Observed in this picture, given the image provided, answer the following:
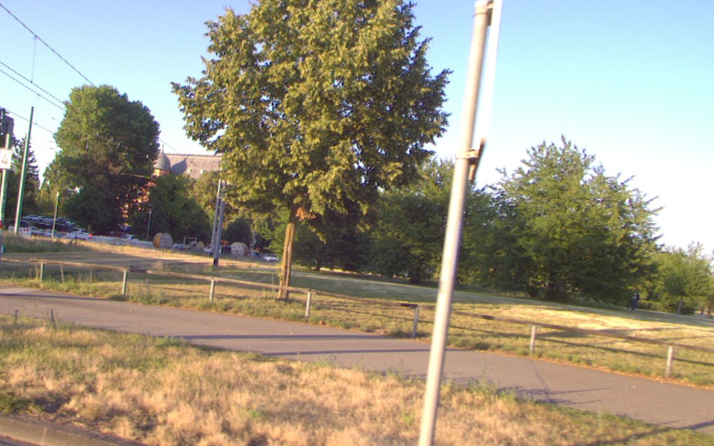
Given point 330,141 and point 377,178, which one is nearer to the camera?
point 330,141

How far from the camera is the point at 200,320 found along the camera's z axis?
432 inches

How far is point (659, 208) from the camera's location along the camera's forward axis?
1424 inches

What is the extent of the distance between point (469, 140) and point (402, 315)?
12.2 m

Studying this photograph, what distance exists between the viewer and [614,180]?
3932 centimetres

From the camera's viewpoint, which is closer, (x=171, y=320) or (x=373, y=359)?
(x=373, y=359)

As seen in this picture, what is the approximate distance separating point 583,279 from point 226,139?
87.2ft

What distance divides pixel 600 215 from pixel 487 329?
899 inches

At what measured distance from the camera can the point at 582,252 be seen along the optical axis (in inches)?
1402

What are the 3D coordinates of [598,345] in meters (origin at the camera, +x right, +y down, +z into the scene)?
(5.65, 2.82, 14.56)

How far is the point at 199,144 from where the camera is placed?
15.4 meters

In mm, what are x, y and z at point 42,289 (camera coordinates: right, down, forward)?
(-7608, 1534, 13441)

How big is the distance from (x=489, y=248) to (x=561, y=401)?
100 feet

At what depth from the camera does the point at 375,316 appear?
1516cm

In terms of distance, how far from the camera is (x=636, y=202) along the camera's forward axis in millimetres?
36569

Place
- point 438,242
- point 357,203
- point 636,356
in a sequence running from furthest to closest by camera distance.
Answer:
point 438,242 → point 357,203 → point 636,356

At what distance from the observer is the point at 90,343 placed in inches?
275

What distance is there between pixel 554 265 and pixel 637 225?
24.8ft

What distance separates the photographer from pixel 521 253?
35608 millimetres

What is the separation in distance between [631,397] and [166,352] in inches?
263

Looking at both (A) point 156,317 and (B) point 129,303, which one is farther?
(B) point 129,303

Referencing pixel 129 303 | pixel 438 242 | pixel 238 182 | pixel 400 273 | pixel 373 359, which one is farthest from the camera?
pixel 400 273

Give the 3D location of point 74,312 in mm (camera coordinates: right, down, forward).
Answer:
(-5109, 1550, 10076)
